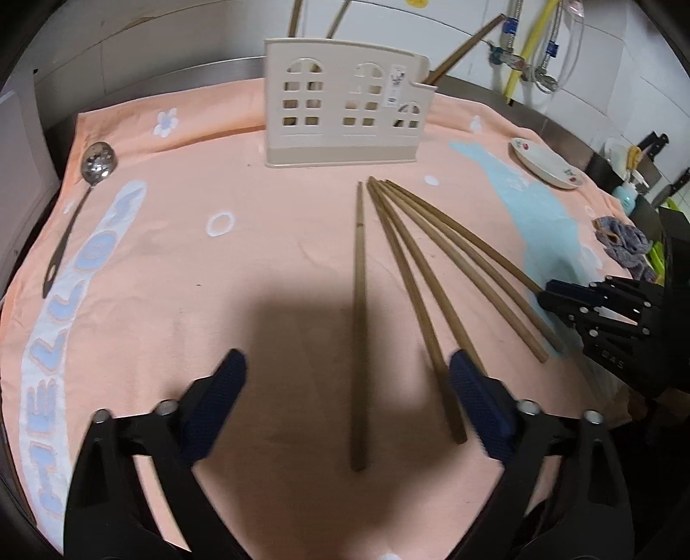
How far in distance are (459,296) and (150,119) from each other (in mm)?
446

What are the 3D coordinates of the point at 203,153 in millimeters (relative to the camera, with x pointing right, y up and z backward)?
(-184, 161, -276)

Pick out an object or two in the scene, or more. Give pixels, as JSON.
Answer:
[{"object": "slotted metal spoon", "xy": [99, 162]}]

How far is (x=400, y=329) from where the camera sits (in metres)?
0.160

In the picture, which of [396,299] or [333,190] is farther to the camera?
[333,190]

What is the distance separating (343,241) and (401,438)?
14.3cm

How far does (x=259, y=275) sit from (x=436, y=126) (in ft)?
1.461

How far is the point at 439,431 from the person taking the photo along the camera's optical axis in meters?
0.121

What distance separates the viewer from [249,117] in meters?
0.306

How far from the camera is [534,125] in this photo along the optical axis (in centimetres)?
47.7

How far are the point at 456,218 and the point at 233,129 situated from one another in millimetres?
315

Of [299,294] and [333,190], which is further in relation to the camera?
[333,190]

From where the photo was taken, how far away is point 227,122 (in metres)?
0.300

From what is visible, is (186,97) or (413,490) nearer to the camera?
(413,490)

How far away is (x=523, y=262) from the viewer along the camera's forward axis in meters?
0.222

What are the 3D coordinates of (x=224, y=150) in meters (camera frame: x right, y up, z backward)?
(-0.157, 0.163, -0.283)

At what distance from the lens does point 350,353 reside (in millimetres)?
146

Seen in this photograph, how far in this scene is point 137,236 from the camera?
0.179 meters
